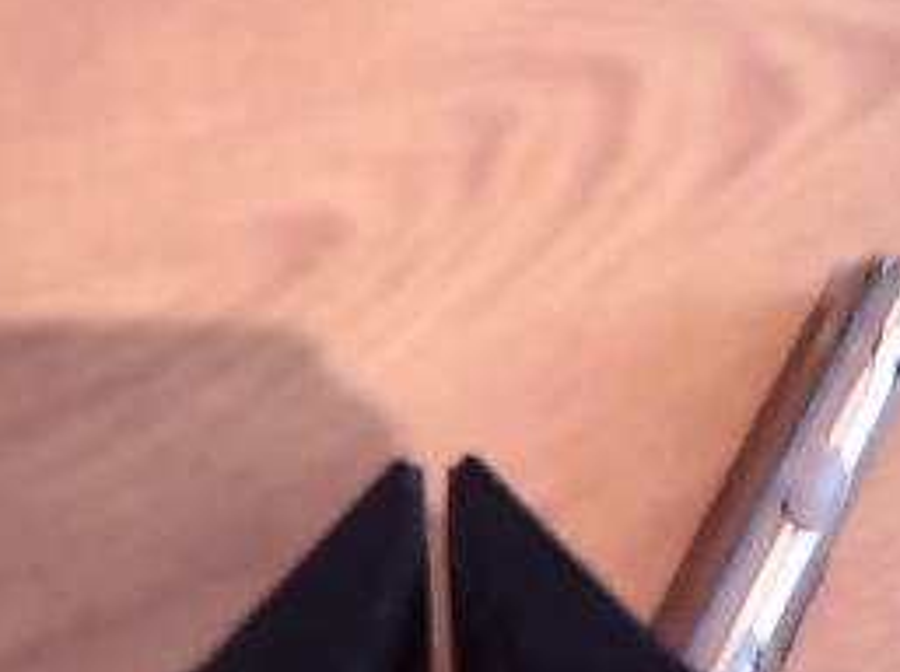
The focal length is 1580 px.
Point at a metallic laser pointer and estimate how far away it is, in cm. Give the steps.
Pixel: (744, 589)
Endpoints: (743, 448), (852, 496)
Apparent span = √((852 − 743)² + (496 − 448)²) = 119 px
Physical span ≈ 1.8 cm
Depth = focal length × physical span / apparent span = 1580 × 1.8 / 119 = 23.9 cm
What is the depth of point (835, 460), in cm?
25.1
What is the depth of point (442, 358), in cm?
26.8
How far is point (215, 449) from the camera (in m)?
0.258
